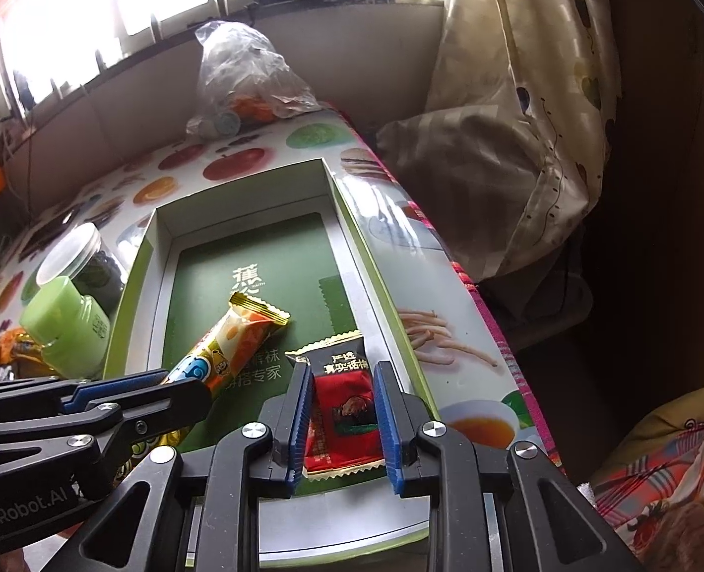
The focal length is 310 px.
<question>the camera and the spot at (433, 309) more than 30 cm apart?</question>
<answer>no</answer>
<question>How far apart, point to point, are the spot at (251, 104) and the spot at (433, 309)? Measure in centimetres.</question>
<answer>Taking depth into account, the spot at (251, 104) and the spot at (433, 309) are 42.8 cm apart.</answer>
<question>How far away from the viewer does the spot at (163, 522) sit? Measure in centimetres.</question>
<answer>The camera is separated from the spot at (163, 522) by 4.1 cm.</answer>
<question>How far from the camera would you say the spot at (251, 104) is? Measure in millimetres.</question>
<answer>The depth of the spot at (251, 104) is 400 mm.</answer>
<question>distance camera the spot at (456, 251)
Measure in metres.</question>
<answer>The depth of the spot at (456, 251) is 0.515 m.</answer>
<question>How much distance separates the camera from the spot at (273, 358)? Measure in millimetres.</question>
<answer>The distance between the lens and the spot at (273, 358) is 153 mm.</answer>
